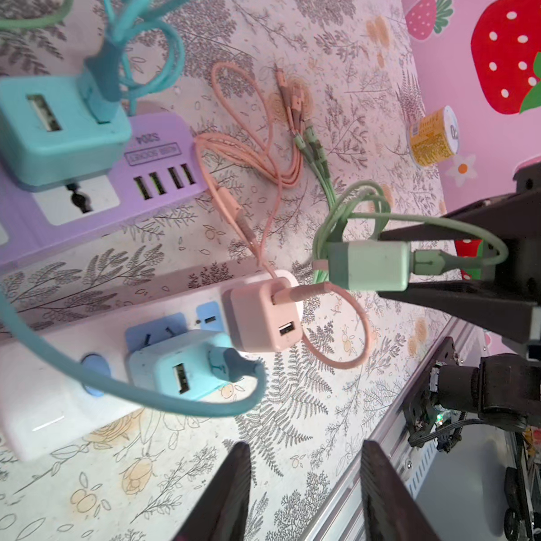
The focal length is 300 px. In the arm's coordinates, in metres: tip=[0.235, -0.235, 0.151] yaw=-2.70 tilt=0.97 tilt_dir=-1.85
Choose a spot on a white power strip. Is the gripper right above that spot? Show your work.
White power strip: pixel (45, 410)
Where the gripper would land: (148, 405)
Error right in the image ~ -0.054 m
Error up in the image ~ 0.007 m
Image right, in the arm's axes = (cos(yaw), sin(yaw)) = (cos(-2.70), sin(-2.70)) = (-0.904, -0.427)
Image up, in the arm's axes = (-sin(yaw), cos(yaw)) = (0.427, -0.904)
Move = error right * image right + error up * image up = -0.054 * (-0.904, -0.427) + 0.007 * (0.427, -0.904) = (0.052, 0.017) m
New position = tip + move = (0.235, -0.235) + (0.052, 0.017) = (0.287, -0.218) m
Distance to move = sqrt(0.052**2 + 0.017**2) = 0.055 m
Lined up (within 0.02 m)? 0.055 >= 0.02, so no
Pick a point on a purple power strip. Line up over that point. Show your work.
Purple power strip: pixel (156, 177)
Where the gripper would land: (148, 405)
Error right in the image ~ -0.018 m, ignoring height (the point only appears right of the landing spot because of the viewpoint)
Error up in the image ~ 0.128 m
Image right, in the arm's axes = (cos(yaw), sin(yaw)) = (cos(-2.70), sin(-2.70)) = (-0.904, -0.427)
Image up, in the arm's axes = (-sin(yaw), cos(yaw)) = (0.427, -0.904)
Move = error right * image right + error up * image up = -0.018 * (-0.904, -0.427) + 0.128 * (0.427, -0.904) = (0.071, -0.108) m
New position = tip + move = (0.235, -0.235) + (0.071, -0.108) = (0.306, -0.343) m
Distance to move = sqrt(0.071**2 + (-0.108)**2) = 0.129 m
Lined up before moving (within 0.02 m)? 0.129 >= 0.02, so no
